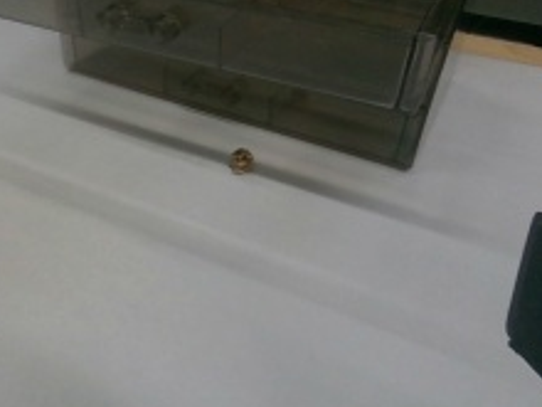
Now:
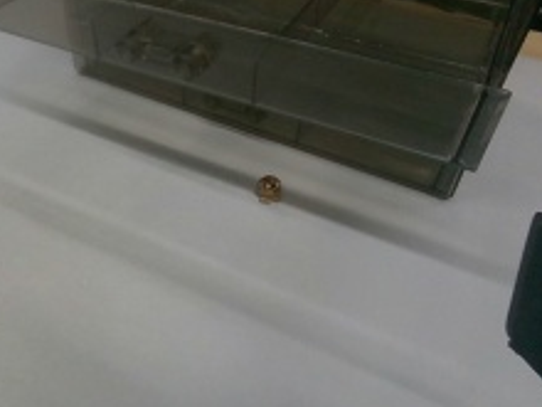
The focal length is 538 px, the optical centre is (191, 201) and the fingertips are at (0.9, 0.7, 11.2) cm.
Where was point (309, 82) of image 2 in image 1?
[267, 42]
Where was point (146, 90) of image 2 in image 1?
[130, 82]
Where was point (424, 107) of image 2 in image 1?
[368, 56]
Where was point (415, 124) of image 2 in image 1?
[360, 73]
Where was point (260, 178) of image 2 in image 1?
[233, 151]
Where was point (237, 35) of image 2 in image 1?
[205, 5]
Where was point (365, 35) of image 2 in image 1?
[323, 13]
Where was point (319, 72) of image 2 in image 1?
[275, 32]
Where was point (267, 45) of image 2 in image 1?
[231, 15]
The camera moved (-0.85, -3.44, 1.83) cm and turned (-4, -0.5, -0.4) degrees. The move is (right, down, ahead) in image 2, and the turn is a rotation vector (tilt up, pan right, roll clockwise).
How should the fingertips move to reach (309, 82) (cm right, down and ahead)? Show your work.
Same point in image 1: (267, 42)
Lens distortion: small
Without the rotation = (267, 42) rotated by (4, 0.5, 0.4) degrees = (275, 1)
Shift in y = 1 - 82 = -81 px
Pixels from centre = 1 - 201 = -200 px
Depth = (focal length × move down - pixels from centre × move ahead) / shift = (538 × (-3.44) - (-200) × 1.83) / (-81) = (-1850.72 - (-366)) / (-81) = -1484.72 / (-81) = 18.3 cm
Right of the camera = (x - centre x) × depth / focal length = (309 - 191) × 18.3 / 538 = 4.0 cm
Down from the camera = (y - centre y) × depth / focal length = (82 - 201) × 18.3 / 538 = -4.0 cm
Offset = (right, down, depth) - fingertips = (4.0, -4.0, 18.3) - (0.9, 0.7, 11.2) = (3.1, -4.7, 7.1) cm
Between the fingers? no
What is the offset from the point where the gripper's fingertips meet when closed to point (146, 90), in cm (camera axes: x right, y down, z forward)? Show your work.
Same point in image 1: (130, 82)
Lens distortion: small
Without the rotation = (130, 82) rotated by (4, 0.5, 0.4) degrees = (135, 42)
Shift in y = 42 - 90 = -48 px
Pixels from centre = 42 - 201 = -159 px
Depth = (focal length × move down - pixels from centre × move ahead) / shift = (538 × (-3.44) - (-159) × 1.83) / (-48) = (-1850.72 - (-290.97)) / (-48) = -1559.75 / (-48) = 32.5 cm
Right of the camera = (x - centre x) × depth / focal length = (146 - 191) × 32.5 / 538 = -2.7 cm
Down from the camera = (y - centre y) × depth / focal length = (90 - 201) × 32.5 / 538 = -6.7 cm
Offset = (right, down, depth) - fingertips = (-2.7, -6.7, 32.5) - (0.9, 0.7, 11.2) = (-3.6, -7.4, 21.3) cm
Between the fingers? no
